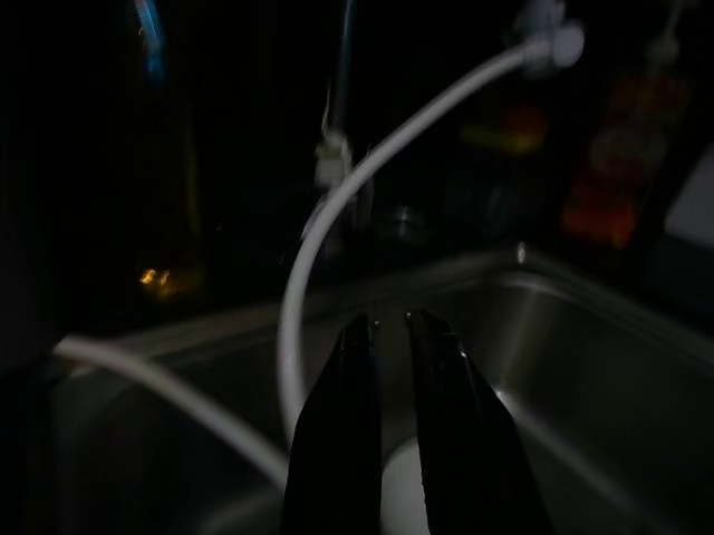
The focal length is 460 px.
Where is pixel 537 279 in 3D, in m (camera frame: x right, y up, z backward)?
(0.206, -0.016, -0.529)

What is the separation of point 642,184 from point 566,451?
321 millimetres

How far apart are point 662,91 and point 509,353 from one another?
13.14 inches

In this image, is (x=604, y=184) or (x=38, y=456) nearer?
(x=38, y=456)

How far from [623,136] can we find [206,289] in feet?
1.56

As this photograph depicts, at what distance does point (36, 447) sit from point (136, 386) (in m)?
0.07

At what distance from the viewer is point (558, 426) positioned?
1.746ft

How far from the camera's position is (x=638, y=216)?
543 mm

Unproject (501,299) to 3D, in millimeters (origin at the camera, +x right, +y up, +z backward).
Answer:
(162, -38, -521)

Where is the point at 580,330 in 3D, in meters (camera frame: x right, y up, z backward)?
(0.243, -0.072, -0.501)

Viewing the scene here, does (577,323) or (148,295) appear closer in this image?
(148,295)

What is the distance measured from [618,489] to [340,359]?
1.739 feet

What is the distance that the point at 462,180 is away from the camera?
0.55 metres

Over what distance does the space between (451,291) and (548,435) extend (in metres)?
0.22

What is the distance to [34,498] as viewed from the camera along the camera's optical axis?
23.0 cm

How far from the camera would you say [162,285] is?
1.226 feet

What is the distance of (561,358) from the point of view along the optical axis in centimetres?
51.9

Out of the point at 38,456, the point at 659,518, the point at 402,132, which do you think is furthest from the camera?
the point at 659,518

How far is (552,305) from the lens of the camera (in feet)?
1.69

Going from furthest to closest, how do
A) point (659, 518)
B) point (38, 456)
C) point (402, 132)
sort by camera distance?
point (659, 518)
point (402, 132)
point (38, 456)

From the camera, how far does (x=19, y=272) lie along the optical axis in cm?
26.4

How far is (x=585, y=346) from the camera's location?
49.8 cm

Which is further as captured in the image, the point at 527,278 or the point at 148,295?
the point at 527,278
